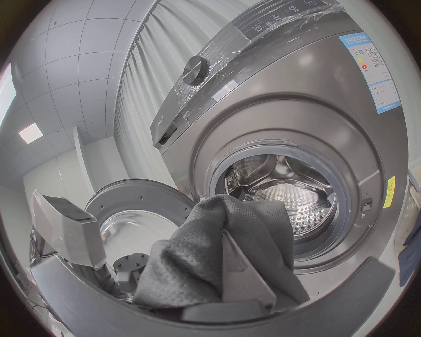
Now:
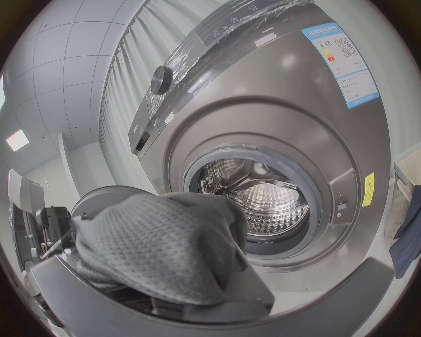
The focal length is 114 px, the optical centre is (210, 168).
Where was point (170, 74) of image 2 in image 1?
[205, 65]
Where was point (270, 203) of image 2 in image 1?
[288, 204]
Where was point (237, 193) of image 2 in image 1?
[255, 192]
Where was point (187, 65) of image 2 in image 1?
[227, 56]
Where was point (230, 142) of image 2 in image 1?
[268, 138]
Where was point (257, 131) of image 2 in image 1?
[297, 128]
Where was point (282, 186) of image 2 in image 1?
[301, 187]
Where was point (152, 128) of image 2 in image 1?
[180, 120]
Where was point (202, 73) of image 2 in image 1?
[243, 66]
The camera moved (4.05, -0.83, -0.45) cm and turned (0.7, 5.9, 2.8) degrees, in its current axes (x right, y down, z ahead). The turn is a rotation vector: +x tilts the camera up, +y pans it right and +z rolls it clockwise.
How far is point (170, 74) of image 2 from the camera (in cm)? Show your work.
In image 1: (205, 65)
Lens distortion: too large to triangulate
Depth by eye ≈ 16.4 cm
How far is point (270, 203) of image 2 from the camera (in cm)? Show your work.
In image 1: (288, 204)
Lens distortion: too large to triangulate
Depth by eye ≈ 47.2 cm
